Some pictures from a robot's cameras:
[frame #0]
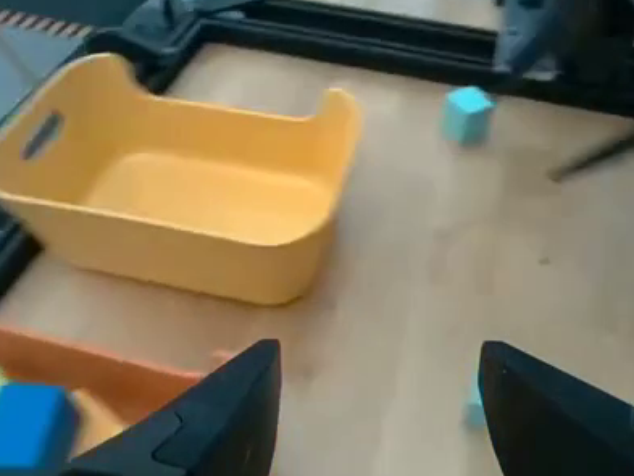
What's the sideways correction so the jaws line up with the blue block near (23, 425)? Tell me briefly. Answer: Looks like 143 millimeters left.
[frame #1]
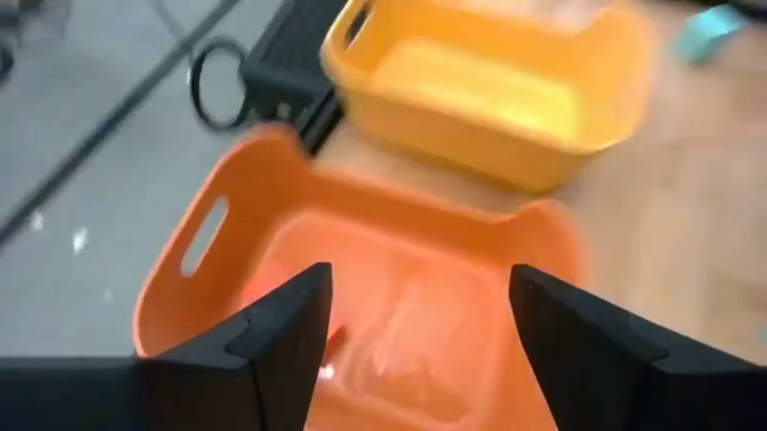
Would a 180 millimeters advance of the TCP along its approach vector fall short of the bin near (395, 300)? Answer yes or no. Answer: no
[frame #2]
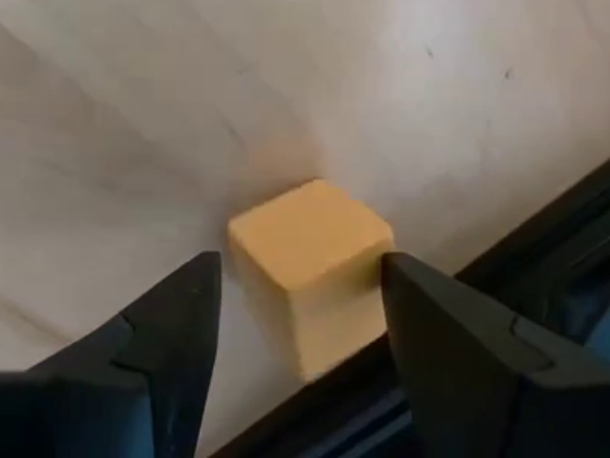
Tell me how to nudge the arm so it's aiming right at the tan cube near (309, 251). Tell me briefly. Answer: 1 millimeter right and 4 millimeters up, roughly.
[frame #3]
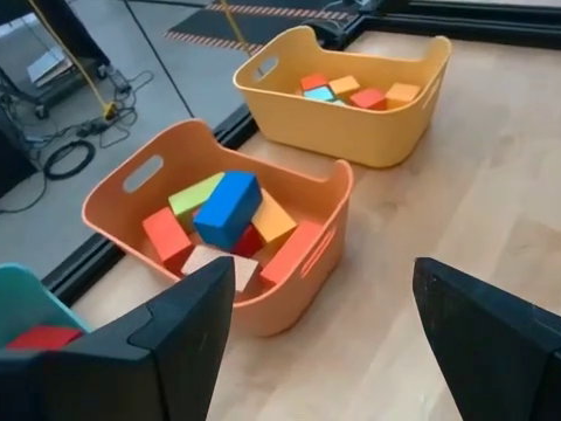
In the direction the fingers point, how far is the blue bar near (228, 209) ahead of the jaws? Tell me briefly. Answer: 186 millimeters.
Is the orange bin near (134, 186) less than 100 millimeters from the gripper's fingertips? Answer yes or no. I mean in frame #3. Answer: no
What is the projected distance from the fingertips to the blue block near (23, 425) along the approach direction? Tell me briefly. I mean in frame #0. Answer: 90 millimeters.
